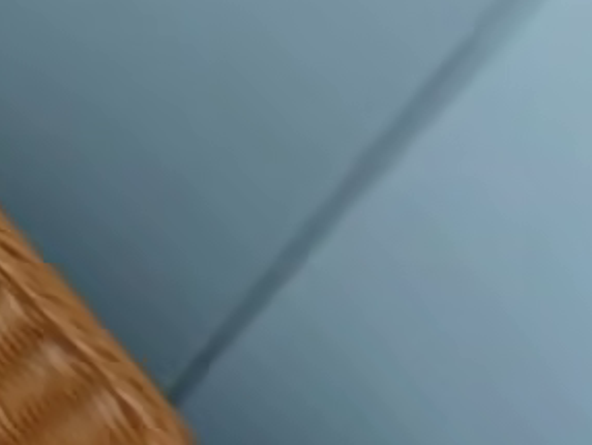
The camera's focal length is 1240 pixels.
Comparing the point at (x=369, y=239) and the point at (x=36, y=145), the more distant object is the point at (x=36, y=145).
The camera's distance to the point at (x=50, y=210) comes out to 660 mm.
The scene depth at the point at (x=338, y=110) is 491 mm.
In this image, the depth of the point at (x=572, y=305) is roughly 462 mm.
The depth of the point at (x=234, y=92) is 524 mm.
